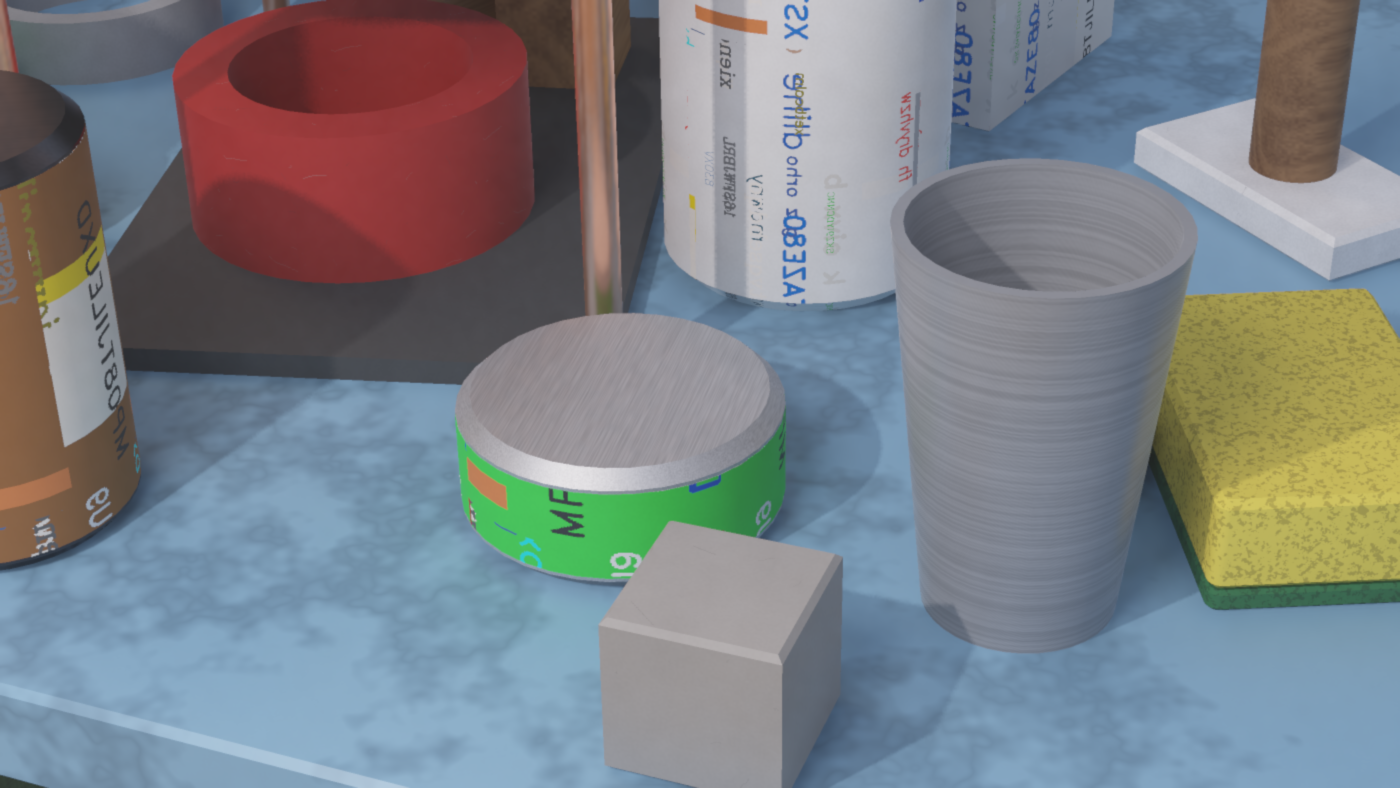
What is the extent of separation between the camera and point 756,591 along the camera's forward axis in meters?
0.520

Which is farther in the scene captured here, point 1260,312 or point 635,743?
point 1260,312

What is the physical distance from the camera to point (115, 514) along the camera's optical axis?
615 mm

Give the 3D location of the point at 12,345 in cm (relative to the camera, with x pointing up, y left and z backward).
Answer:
(1.2, 16.5, -57.1)

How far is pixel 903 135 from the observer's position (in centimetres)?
68.6

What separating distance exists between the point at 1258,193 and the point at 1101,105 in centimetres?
10.7

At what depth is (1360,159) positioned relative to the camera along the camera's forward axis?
76.2 cm

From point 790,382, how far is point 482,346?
0.089 m

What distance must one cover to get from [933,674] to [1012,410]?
0.242 feet

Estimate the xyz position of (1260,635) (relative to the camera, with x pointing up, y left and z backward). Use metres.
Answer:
(-0.058, -0.135, -0.573)

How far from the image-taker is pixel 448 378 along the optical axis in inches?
26.69

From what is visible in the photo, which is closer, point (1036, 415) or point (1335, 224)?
point (1036, 415)

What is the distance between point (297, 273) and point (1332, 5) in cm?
32.3

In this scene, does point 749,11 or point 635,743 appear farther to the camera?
point 749,11

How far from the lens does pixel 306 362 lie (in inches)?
26.78

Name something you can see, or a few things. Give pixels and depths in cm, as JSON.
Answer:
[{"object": "sponge", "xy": [1284, 448], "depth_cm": 58.5}, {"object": "cube", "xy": [721, 659], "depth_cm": 50.5}]

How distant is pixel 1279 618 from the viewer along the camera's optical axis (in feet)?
1.898

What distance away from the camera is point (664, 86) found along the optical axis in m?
0.704
